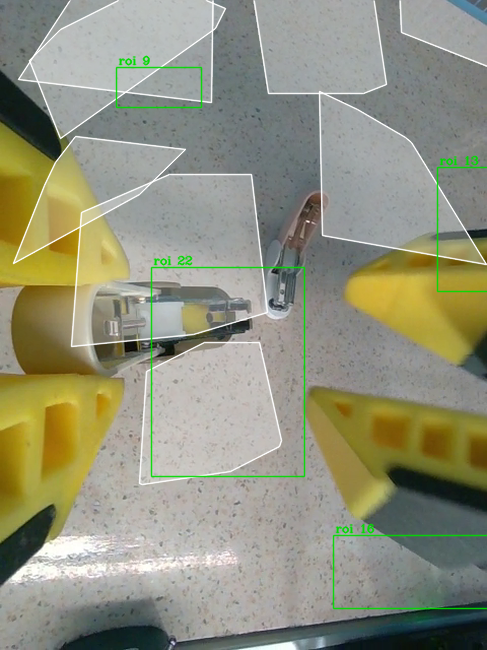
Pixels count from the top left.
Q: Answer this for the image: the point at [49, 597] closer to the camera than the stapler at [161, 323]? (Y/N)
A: N.
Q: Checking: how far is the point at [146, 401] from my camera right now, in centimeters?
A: 30.0
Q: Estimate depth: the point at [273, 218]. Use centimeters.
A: 36.2
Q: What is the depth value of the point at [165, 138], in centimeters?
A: 33.1
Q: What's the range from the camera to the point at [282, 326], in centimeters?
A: 35.2
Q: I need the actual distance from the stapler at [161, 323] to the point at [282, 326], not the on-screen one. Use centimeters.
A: 22.4
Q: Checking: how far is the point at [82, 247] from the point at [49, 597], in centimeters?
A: 29.0
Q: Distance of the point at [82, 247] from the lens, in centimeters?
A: 7.0
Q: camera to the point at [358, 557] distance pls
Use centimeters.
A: 35.4
